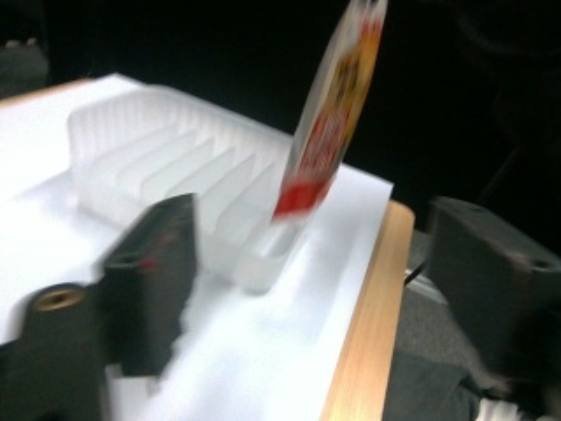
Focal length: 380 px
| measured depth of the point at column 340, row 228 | 44.8cm |
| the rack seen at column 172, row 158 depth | 37.9cm |
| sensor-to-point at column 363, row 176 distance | 56.1cm |
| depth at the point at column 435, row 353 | 131.8cm |
